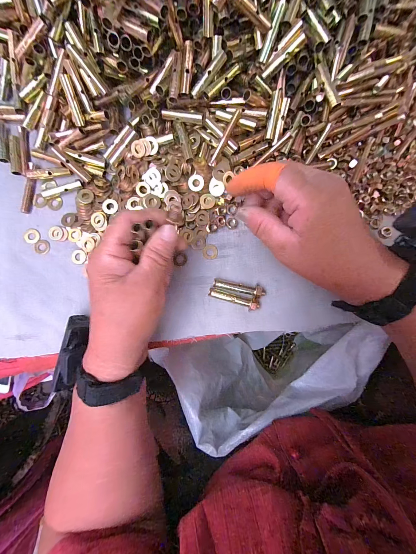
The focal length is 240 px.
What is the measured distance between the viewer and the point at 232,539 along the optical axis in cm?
19.1

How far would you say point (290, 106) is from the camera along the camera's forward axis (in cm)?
24.4

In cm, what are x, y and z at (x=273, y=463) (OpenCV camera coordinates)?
(6.8, 19.3, 24.5)

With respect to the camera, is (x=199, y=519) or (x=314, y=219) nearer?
(x=314, y=219)

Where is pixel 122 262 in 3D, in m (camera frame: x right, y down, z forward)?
(-0.066, -0.011, 0.184)

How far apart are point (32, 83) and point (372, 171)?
37.7 centimetres

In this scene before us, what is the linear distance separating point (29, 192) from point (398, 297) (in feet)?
1.23

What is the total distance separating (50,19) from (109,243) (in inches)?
9.08

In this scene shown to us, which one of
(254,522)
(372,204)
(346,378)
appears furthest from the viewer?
(346,378)

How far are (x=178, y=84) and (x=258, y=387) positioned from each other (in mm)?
558

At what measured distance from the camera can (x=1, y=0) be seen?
236 millimetres

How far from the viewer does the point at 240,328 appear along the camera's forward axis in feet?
0.85

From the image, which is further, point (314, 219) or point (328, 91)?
point (328, 91)

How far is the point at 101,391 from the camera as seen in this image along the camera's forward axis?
0.626ft

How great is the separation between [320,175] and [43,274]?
28.6cm

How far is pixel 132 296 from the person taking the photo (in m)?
0.18

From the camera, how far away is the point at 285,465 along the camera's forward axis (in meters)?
0.24

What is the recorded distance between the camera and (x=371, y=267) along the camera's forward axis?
6.89 inches

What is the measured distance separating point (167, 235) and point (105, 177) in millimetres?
137

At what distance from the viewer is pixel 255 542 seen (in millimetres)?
187

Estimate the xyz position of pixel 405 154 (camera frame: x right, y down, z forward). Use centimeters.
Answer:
(21.3, -13.3, 25.7)

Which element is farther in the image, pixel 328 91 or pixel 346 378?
pixel 346 378

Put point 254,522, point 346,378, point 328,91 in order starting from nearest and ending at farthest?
point 254,522
point 328,91
point 346,378
